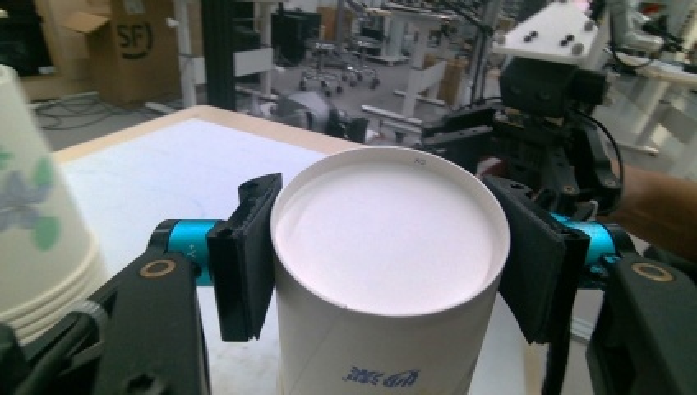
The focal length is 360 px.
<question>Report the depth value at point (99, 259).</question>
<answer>About 17.4 cm from the camera.</answer>
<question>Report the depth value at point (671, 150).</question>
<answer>About 287.3 cm from the camera.</answer>
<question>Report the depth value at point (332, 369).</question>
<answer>About 7.8 cm from the camera.</answer>
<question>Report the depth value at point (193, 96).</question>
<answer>About 215.2 cm from the camera.</answer>
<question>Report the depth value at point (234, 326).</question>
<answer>About 7.9 cm from the camera.</answer>
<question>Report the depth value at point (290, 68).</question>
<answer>About 386.8 cm from the camera.</answer>
